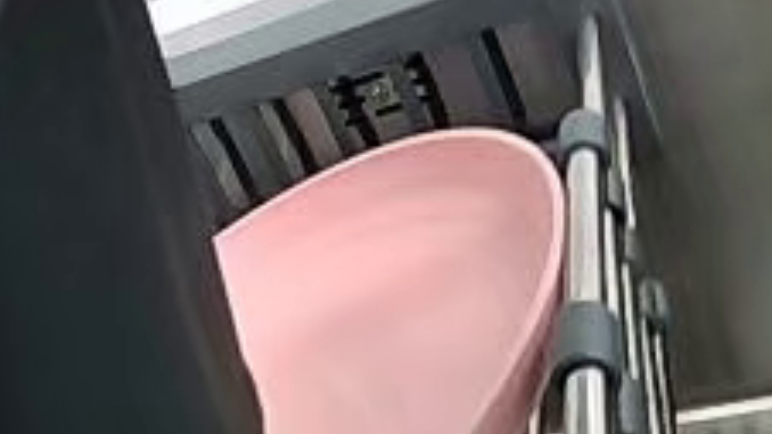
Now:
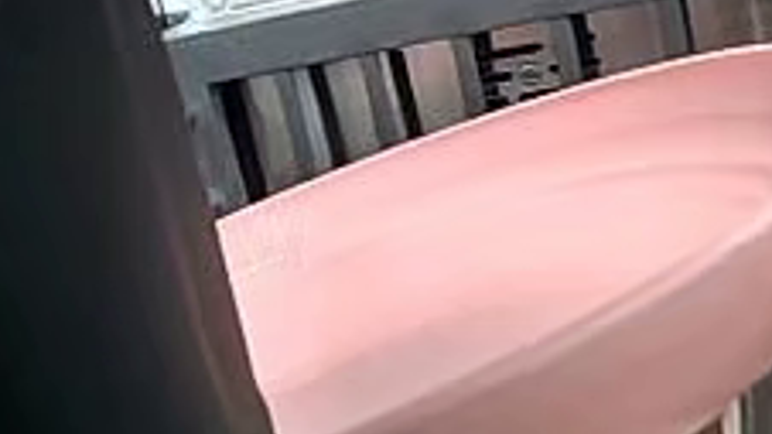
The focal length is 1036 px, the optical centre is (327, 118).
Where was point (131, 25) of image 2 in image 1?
on the gripper
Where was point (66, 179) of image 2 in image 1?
on the gripper
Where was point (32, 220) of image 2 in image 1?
on the gripper
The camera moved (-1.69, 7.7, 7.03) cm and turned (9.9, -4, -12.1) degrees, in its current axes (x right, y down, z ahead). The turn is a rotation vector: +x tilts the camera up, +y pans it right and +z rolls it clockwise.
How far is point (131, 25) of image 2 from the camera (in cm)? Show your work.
Same point in image 1: it moves with the camera, so can't triangulate
Depth by eye ≈ 7.0 cm
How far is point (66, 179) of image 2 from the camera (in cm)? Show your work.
Same point in image 1: it moves with the camera, so can't triangulate
Depth by eye ≈ 5.8 cm
